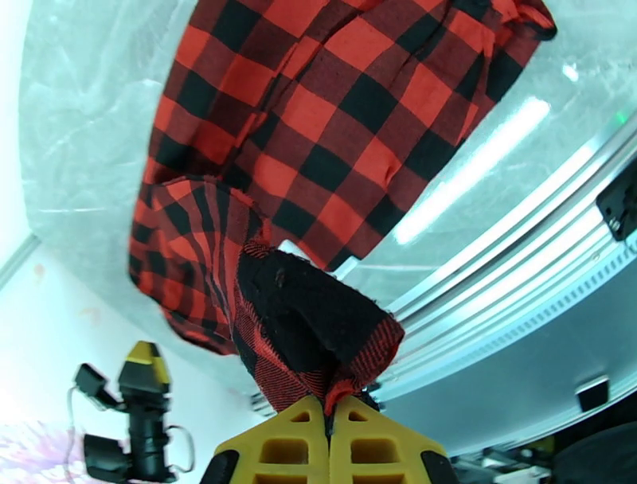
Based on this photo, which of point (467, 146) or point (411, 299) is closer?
point (467, 146)

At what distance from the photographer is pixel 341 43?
0.22m

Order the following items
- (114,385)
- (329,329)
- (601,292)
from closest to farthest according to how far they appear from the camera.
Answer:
(329,329) → (601,292) → (114,385)

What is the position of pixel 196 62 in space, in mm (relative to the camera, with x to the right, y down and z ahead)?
(-118, -162, 250)

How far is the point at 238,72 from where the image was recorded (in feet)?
0.82

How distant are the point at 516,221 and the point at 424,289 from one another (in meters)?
0.13

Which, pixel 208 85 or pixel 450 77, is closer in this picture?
pixel 450 77

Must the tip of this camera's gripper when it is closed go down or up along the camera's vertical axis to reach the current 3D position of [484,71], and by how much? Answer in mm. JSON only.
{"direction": "up", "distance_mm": 168}

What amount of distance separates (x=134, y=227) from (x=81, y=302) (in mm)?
441

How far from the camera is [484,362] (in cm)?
42.6

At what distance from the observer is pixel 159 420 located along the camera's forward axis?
34.0 cm

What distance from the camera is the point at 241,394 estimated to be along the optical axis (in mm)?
742

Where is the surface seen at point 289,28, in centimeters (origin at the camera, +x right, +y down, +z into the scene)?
(-3.0, -16.6, 21.7)

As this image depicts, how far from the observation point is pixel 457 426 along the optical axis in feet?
1.88

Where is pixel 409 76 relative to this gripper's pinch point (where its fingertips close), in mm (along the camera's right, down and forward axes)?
(58, -173, 132)

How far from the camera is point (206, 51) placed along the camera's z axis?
24.2cm

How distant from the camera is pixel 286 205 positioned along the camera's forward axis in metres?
0.32

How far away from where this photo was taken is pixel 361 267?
14.53 inches

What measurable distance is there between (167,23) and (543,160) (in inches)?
14.58

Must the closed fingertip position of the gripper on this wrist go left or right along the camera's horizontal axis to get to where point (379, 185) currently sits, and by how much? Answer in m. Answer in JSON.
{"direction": "right", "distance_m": 0.042}

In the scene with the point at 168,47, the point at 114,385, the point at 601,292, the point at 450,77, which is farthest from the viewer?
the point at 114,385

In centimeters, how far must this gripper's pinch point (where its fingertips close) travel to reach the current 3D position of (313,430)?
2.1

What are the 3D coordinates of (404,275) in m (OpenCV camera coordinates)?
(0.083, 0.034, 0.361)

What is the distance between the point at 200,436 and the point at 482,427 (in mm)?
640

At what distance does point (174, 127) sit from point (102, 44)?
0.527ft

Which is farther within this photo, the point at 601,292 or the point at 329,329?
the point at 601,292

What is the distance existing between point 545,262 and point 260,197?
0.998 ft
